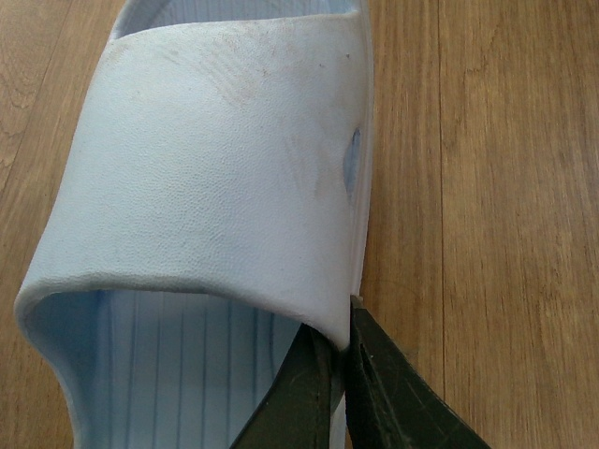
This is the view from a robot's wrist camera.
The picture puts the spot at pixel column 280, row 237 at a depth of 0.07 metres.
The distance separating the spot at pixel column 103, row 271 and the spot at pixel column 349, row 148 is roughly 0.06 metres.
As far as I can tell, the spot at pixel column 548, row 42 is 0.18 metres from the camera.
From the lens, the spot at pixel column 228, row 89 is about 0.08 metres away.
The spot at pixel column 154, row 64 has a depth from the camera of 0.09 metres.
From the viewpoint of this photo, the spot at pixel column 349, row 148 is 0.10 metres away.
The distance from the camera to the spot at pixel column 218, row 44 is 0.09 metres.
